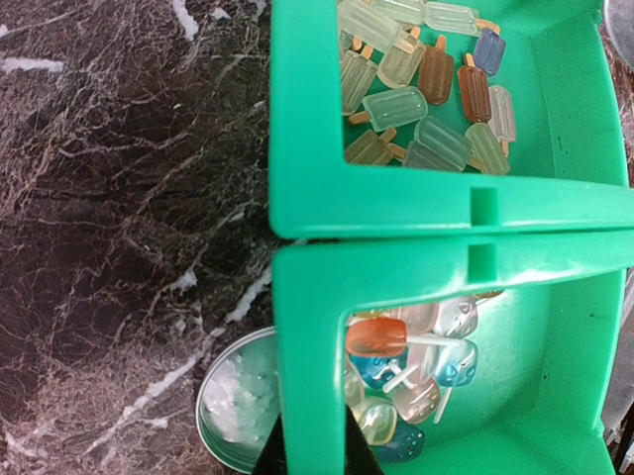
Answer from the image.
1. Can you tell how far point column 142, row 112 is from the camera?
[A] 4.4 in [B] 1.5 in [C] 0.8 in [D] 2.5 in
A
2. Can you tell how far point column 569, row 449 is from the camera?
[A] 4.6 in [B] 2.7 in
A
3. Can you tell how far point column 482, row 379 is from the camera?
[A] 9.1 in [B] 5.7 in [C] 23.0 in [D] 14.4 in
B
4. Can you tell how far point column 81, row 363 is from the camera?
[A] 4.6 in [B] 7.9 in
A
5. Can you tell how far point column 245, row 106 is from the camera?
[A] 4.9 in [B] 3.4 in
A
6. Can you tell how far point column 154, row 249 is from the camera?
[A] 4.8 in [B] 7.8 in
A
